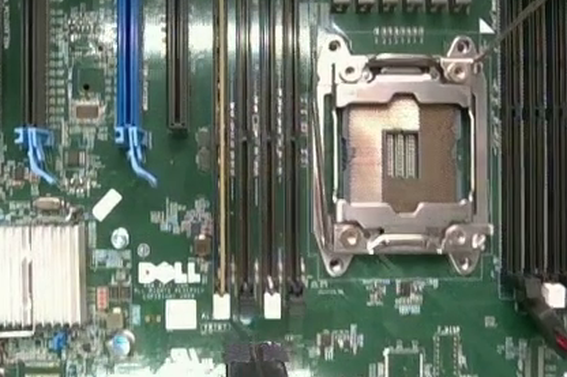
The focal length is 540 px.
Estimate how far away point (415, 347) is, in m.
0.232
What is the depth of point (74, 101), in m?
0.232
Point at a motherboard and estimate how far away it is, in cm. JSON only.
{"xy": [261, 134], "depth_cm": 22.9}
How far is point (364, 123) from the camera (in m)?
0.229
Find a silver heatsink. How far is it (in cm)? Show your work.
Location: (30, 278)
Edges: (29, 226), (31, 327)
Apparent size = sqrt((31 - 29)^2 + (327 - 226)^2) = 101 px
Real size ≈ 4.2 cm
Distance = focal length * real size / apparent size = 540 * 4.2 / 101 = 22.5 cm
